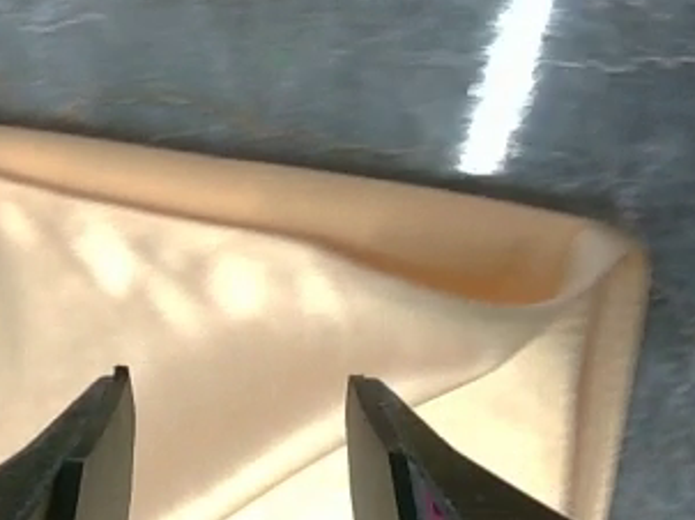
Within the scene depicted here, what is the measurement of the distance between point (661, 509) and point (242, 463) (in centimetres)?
10.0

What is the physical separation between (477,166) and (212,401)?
0.093m

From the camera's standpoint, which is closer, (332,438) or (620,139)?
(620,139)

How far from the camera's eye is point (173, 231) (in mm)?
211

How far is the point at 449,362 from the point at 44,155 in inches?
4.73

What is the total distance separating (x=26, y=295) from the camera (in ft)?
0.844

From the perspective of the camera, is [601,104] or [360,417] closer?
[360,417]

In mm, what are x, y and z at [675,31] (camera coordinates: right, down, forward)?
(52, -37, 151)

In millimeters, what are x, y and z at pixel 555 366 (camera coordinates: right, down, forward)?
(38, 20, 171)

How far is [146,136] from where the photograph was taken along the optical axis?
21.6 cm

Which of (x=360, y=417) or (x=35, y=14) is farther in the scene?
(x=35, y=14)

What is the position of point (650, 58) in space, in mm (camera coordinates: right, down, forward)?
(49, -33, 154)

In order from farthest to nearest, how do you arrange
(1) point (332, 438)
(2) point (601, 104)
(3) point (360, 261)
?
1. (1) point (332, 438)
2. (3) point (360, 261)
3. (2) point (601, 104)

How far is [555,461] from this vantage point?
0.591 ft

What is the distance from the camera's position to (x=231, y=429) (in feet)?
0.732

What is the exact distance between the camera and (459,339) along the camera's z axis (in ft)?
0.587

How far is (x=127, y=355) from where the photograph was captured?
0.241m

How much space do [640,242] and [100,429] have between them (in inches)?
3.94

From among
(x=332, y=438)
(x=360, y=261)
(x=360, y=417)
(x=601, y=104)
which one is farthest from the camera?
(x=332, y=438)

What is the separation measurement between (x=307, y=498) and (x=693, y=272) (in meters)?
0.107

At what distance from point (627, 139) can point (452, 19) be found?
38mm

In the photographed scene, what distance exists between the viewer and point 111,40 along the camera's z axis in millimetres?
213

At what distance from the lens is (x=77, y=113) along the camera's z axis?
0.226 meters
